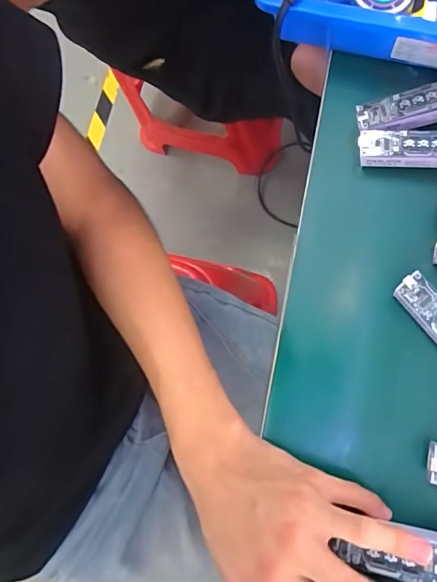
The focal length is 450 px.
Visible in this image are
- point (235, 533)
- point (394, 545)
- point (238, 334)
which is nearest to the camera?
point (394, 545)

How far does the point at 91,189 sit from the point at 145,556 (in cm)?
39.2

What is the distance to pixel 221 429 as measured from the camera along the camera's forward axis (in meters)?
0.379

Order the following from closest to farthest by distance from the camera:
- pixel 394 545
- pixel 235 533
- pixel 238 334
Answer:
pixel 394 545, pixel 235 533, pixel 238 334

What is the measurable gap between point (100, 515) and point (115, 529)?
0.077 ft

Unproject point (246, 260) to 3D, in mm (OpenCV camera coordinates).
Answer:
(90, -94, 1220)

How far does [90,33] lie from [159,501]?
64.7 centimetres

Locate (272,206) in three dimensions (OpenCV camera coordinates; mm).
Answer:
(161, -242, 1215)

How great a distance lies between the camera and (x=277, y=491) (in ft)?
1.132

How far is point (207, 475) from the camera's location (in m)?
0.367

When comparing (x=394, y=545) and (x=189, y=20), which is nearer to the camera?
(x=394, y=545)

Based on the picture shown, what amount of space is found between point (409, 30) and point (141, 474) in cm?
52.0

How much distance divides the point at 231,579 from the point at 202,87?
24.95 inches

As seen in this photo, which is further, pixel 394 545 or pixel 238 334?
pixel 238 334

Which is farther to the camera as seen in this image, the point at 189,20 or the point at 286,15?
the point at 189,20

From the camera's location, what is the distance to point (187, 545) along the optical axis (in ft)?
1.844

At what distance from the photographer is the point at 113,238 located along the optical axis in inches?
16.14

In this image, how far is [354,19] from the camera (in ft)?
1.101

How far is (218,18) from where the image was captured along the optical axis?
0.551 metres

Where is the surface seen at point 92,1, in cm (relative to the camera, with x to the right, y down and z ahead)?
(-17.2, -41.5, 63.3)

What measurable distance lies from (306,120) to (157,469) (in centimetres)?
52.7

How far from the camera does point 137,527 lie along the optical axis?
561 millimetres

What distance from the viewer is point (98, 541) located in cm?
55.4
